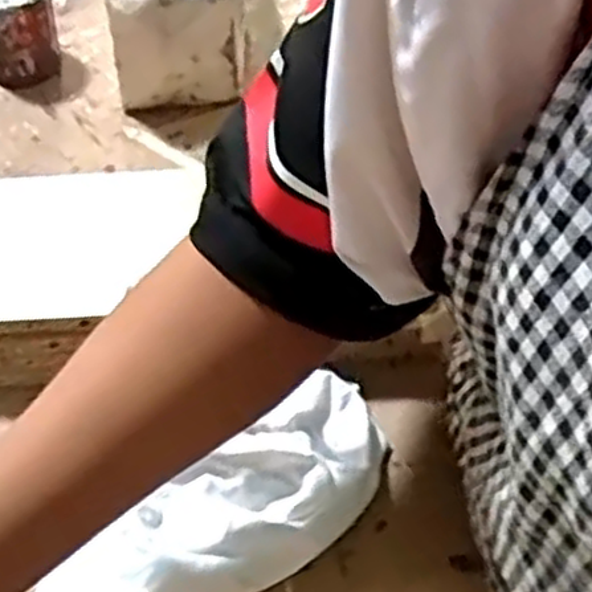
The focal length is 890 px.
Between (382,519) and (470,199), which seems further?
(382,519)

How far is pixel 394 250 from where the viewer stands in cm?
33.3

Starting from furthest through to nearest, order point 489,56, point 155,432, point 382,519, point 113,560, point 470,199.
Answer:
point 382,519, point 113,560, point 155,432, point 470,199, point 489,56

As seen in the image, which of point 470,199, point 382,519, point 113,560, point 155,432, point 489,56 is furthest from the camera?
point 382,519

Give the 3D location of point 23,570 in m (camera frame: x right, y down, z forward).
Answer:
(-0.115, 0.116, 0.365)

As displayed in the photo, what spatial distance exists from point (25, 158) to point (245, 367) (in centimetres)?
38.5

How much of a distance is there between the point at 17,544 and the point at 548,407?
216 millimetres

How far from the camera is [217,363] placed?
381 millimetres

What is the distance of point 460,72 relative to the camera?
258 millimetres

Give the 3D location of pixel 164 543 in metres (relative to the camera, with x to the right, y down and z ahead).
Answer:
(-0.072, 0.135, 0.480)

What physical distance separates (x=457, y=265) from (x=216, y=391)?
0.412 feet

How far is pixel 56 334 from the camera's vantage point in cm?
53.0

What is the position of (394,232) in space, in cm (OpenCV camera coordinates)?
(3.4, -2.2, 32.5)

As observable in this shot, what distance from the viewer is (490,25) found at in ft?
0.81

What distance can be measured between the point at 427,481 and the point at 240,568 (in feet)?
0.41

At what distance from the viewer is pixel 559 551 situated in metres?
0.29

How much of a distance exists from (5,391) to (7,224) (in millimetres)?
112

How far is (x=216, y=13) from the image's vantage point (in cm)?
66.3

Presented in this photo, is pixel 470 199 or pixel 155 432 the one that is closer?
pixel 470 199

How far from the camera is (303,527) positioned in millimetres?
499

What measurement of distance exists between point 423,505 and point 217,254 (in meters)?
0.22

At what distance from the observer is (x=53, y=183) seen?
23.39 inches
